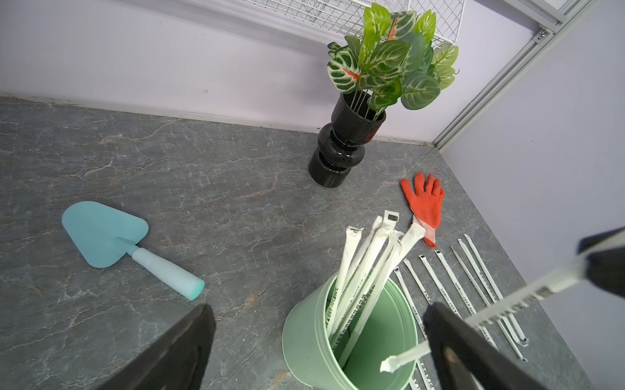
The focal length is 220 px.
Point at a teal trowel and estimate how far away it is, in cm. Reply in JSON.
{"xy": [105, 232], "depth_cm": 30.2}
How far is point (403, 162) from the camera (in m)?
0.666
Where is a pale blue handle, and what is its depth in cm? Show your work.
Location: (174, 277)
Opposite edges: (134, 251), (200, 292)
Apparent span = √((200 - 134)² + (292 - 251)²) = 78 px
Real span ≈ 10.6 cm
Depth = focal length × real span / apparent span = 220 × 10.6 / 78 = 29.9 cm
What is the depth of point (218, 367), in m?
0.273
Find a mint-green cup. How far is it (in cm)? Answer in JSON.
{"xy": [389, 332], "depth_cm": 24.7}
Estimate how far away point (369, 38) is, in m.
0.268
